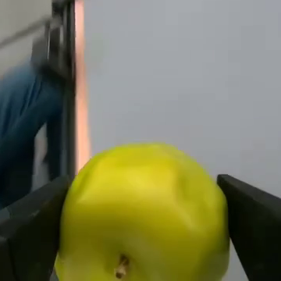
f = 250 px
fingertips to the yellow fruit located at x=143, y=206: 3.1 cm.
